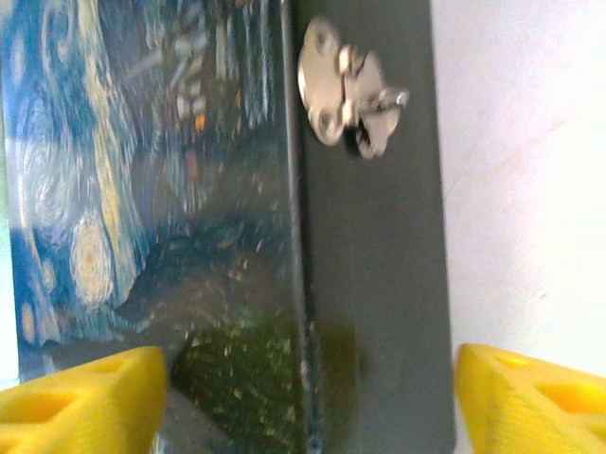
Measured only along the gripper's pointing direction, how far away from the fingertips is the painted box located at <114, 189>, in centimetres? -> 2.7 cm
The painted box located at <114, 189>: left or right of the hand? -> left
